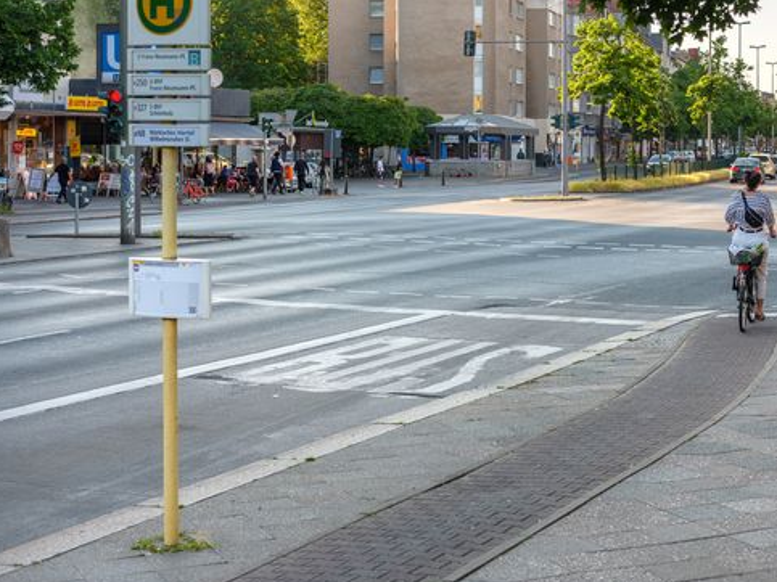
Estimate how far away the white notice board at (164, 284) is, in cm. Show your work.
Opposite edges: (128, 288), (211, 288)
True size ≈ 38.9 cm
Apparent size = 211 − 128 = 83 px
Focal length ≈ 1320 px
Distance = focal length × true size ÷ apparent size = 1320 × 38.9 ÷ 83 = 618.7 cm
